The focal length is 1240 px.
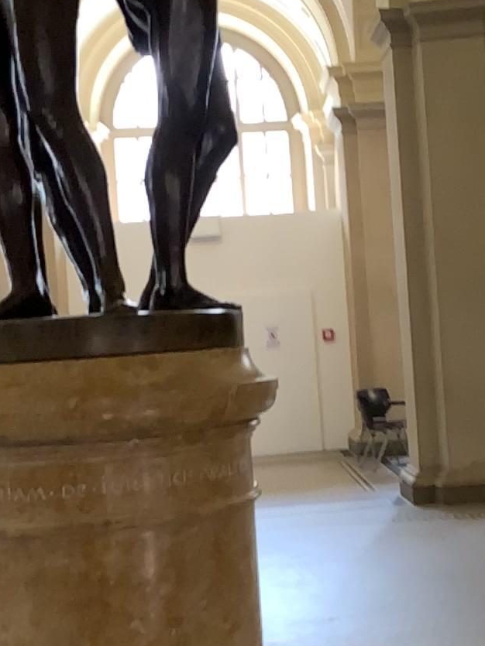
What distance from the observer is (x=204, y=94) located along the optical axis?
1838 millimetres

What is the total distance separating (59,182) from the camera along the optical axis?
69.0 inches

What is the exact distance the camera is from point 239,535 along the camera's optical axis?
1.79 m

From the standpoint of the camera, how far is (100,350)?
166 centimetres

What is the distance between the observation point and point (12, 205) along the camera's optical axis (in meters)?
1.77

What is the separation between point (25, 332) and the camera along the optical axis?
169cm

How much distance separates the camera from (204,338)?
68.9 inches

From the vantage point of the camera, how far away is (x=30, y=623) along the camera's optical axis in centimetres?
166

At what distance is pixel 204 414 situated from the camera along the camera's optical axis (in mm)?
1703

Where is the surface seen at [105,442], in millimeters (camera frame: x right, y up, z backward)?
(-176, -156, -1637)
